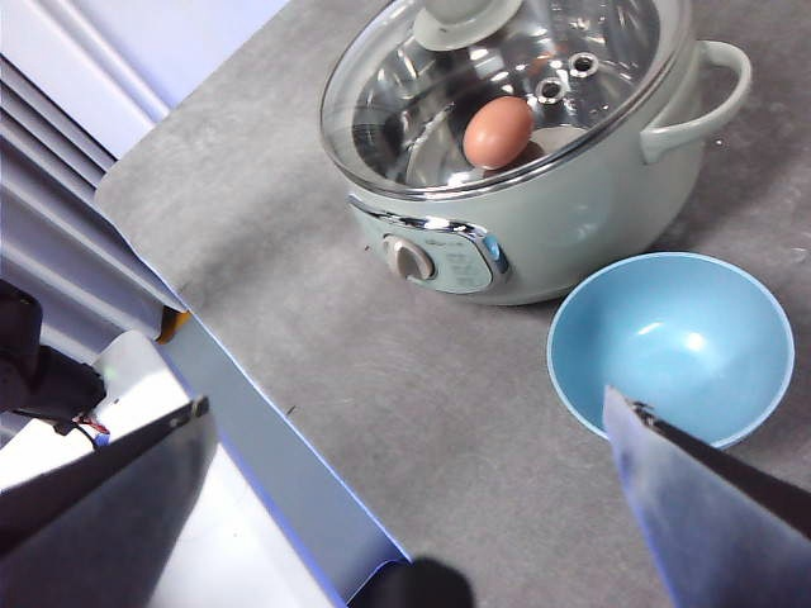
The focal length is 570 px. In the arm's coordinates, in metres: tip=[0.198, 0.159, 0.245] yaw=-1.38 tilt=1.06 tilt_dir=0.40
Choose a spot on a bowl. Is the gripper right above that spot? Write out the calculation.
Bowl: at (679, 329)
Going straight down, the gripper lands at: (561, 602)
Error right in the image ≈ 0.095 m
Error up in the image ≈ 0.138 m
Image right, in the arm's axes = (cos(yaw), sin(yaw)) = (cos(-1.38), sin(-1.38)) = (0.190, -0.982)
Image up, in the arm's axes = (-sin(yaw), cos(yaw)) = (0.982, 0.190)
Move = error right × image right + error up × image up = 0.095 × (0.190, -0.982) + 0.138 × (0.982, 0.190) = (0.154, -0.067) m
Target = tip + move = (0.198, 0.159) + (0.154, -0.067) = (0.352, 0.092) m
Distance to move = √(0.154² + (-0.067)²) = 0.168 m
Lined up (within 0.02 m)? 0.168 ≥ 0.02, so no
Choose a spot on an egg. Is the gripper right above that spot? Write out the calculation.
Egg: at (499, 129)
Going straight down, the gripper lands at: (561, 602)
Error right in the image ≈ 0.012 m (as if seen from straight overhead; perspective puts the point's pixel left of the landing spot)
Error up in the image ≈ 0.279 m
Image right, in the arm's axes = (cos(yaw), sin(yaw)) = (cos(-1.38), sin(-1.38)) = (0.190, -0.982)
Image up, in the arm's axes = (-sin(yaw), cos(yaw)) = (0.982, 0.190)
Move = error right × image right + error up × image up = 0.012 × (0.190, -0.982) + 0.279 × (0.982, 0.190) = (0.276, 0.041) m
Target = tip + move = (0.198, 0.159) + (0.276, 0.041) = (0.474, 0.200) m
Distance to move = √(0.276² + 0.041²) = 0.279 m
Lined up (within 0.02 m)? 0.279 ≥ 0.02, so no
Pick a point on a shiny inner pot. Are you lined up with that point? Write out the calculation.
Shiny inner pot: at (575, 57)
Going straight down, the gripper lands at: (561, 602)
Error right in the image ≈ 0.073 m
Error up in the image ≈ 0.339 m
Image right, in the arm's axes = (cos(yaw), sin(yaw)) = (cos(-1.38), sin(-1.38)) = (0.190, -0.982)
Image up, in the arm's axes = (-sin(yaw), cos(yaw)) = (0.982, 0.190)
Move = error right × image right + error up × image up = 0.073 × (0.190, -0.982) + 0.339 × (0.982, 0.190) = (0.347, -0.007) m
Target = tip + move = (0.198, 0.159) + (0.347, -0.007) = (0.545, 0.152) m
Distance to move = √(0.347² + (-0.007)²) = 0.347 m
Lined up (within 0.02 m)? 0.347 ≥ 0.02, so no
